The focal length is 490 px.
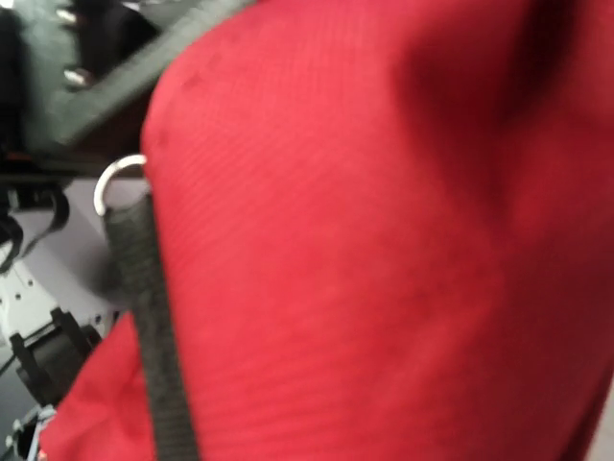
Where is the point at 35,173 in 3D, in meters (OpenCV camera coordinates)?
(-0.090, -0.020, 0.153)

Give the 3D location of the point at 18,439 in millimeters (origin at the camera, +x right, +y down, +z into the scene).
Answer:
(-333, 244, 500)

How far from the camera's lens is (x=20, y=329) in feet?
1.352

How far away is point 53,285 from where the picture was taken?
0.661 meters

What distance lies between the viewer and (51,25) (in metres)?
0.125

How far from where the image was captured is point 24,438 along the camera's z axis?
50.4cm

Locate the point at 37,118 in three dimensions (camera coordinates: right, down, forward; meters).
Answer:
(-0.073, -0.031, 0.123)

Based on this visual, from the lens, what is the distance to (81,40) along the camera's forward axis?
0.125 meters

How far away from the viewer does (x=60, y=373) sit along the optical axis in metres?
0.420

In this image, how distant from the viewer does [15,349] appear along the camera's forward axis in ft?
1.324

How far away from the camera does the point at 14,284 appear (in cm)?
42.7

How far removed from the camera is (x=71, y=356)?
0.428 metres
